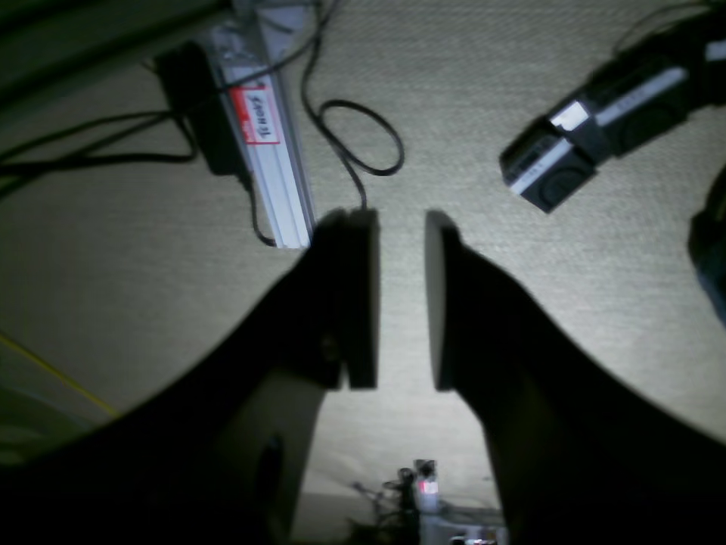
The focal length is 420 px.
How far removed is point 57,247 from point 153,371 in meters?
0.424

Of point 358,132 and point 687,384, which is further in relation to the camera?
point 687,384

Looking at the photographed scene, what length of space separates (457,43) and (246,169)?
35.8 centimetres

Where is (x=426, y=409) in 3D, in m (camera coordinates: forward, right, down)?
(1.135, 0.179, 0.378)

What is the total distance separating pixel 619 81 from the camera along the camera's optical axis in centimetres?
49.1

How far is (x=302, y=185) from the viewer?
27.34 inches

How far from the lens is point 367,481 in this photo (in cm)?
146.9

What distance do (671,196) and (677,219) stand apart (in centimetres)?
5.1

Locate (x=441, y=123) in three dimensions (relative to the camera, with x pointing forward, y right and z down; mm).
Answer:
(612, 118, -222)

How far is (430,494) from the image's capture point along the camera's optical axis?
149.0 cm

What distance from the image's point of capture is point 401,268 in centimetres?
81.3

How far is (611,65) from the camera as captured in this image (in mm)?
522

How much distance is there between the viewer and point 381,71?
57.8 centimetres

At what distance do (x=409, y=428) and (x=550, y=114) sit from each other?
0.957 metres

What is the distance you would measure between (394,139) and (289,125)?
158 mm

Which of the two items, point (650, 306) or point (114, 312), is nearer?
point (650, 306)

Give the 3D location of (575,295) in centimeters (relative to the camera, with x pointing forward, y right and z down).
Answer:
(78.8, 42.3, 4.6)

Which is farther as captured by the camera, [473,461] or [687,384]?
[473,461]

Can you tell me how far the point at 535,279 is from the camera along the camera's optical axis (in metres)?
0.777

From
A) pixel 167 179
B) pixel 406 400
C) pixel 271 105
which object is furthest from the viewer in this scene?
pixel 406 400

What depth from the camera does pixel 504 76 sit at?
0.555 meters

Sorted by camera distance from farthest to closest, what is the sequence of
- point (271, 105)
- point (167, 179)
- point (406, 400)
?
point (406, 400), point (167, 179), point (271, 105)

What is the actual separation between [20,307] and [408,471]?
119.5 cm
